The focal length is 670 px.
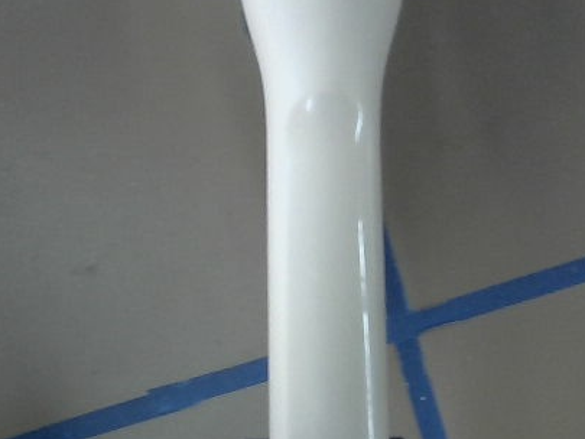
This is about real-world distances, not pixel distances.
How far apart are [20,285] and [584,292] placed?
21.6 centimetres

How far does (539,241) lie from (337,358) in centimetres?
15.4

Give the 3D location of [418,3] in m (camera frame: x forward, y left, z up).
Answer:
(0.245, -0.045, 0.078)

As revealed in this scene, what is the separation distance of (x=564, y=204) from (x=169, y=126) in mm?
152

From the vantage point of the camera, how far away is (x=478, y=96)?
0.821 feet

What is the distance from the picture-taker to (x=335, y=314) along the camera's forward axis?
0.133m

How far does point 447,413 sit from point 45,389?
15.6 cm

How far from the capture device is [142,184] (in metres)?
0.245

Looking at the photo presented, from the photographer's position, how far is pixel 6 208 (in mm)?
242

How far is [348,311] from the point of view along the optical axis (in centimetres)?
13.4

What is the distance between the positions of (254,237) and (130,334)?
6.0cm

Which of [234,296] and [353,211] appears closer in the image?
[353,211]

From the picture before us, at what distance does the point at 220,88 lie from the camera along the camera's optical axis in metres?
0.243

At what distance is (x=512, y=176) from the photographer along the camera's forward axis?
0.836ft

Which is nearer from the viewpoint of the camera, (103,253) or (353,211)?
(353,211)

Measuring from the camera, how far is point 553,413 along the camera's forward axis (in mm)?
267

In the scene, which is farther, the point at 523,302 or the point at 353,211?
the point at 523,302

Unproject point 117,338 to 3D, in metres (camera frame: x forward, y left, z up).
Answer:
(0.252, 0.066, -0.045)

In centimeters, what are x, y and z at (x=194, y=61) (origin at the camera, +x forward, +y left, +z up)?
(24.1, 3.5, 5.7)

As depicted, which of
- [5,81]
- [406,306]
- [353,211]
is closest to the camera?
[353,211]

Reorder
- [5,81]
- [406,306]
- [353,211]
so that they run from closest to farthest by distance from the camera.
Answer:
[353,211]
[5,81]
[406,306]

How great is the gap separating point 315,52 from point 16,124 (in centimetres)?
14.3

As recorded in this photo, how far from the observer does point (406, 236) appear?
0.254m
